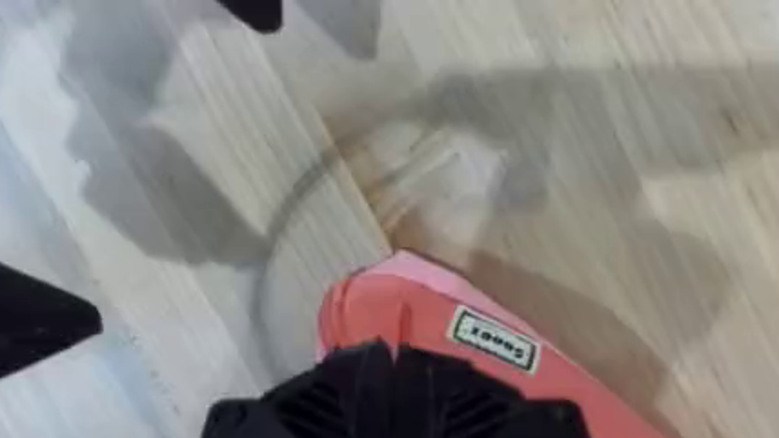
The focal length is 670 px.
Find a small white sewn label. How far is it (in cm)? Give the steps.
Location: (475, 329)
Edges: (452, 320), (537, 356)
Size in pixels = sqrt((537 - 452)^2 + (356 - 320)^2) = 92 px
Real size: about 3.6 cm
Depth = focal length * real size / size in pixels = 670 * 3.6 / 92 = 26.2 cm
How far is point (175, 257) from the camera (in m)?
0.318
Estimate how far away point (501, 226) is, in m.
0.289
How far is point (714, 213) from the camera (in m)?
0.274
